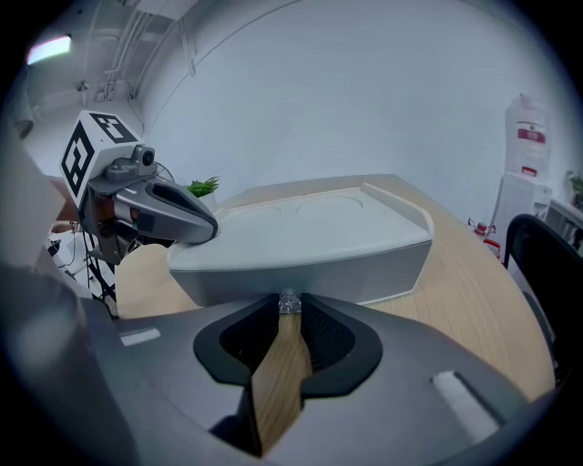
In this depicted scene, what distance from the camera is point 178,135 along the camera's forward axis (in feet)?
3.513

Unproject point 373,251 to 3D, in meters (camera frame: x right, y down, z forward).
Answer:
(0.056, 0.016, 0.086)

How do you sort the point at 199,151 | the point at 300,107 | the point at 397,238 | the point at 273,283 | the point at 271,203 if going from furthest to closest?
1. the point at 199,151
2. the point at 300,107
3. the point at 271,203
4. the point at 273,283
5. the point at 397,238

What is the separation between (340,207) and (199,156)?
1.510 metres

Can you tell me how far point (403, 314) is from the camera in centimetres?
9.3

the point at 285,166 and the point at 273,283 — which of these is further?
the point at 285,166

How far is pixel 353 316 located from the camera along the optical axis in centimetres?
6.5

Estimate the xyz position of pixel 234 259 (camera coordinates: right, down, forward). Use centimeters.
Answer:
(-4.6, 2.4, 10.3)

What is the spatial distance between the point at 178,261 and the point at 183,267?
0.036 ft

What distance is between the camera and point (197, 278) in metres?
0.108

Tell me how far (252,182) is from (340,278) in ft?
3.470

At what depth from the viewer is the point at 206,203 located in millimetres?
414

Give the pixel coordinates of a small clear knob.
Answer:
(288, 299)

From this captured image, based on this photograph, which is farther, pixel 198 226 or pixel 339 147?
pixel 339 147

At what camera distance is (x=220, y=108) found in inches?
31.43

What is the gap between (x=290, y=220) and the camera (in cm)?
14.8

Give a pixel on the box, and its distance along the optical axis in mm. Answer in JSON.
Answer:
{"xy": [310, 238], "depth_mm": 109}

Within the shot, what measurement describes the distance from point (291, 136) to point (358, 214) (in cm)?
84.3

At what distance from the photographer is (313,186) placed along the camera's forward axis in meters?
0.623
